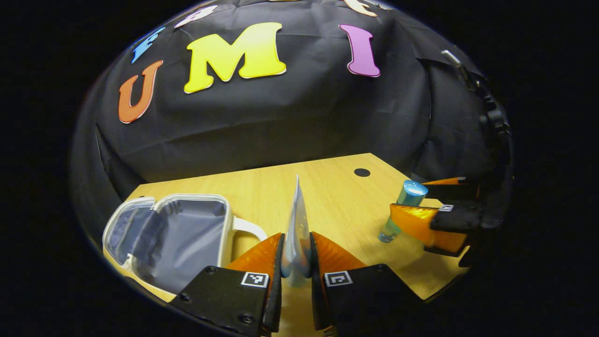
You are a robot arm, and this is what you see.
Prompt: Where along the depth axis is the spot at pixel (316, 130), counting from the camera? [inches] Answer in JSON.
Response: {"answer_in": 18.5}

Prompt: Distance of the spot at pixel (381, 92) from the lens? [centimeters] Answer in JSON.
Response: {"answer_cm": 42.7}

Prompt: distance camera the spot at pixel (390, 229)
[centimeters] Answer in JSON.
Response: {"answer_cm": 20.1}

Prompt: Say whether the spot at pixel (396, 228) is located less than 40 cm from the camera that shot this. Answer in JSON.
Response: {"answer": true}

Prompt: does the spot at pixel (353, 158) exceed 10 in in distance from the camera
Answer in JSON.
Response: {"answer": true}

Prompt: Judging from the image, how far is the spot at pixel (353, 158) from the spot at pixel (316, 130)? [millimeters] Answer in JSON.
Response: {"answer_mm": 189}

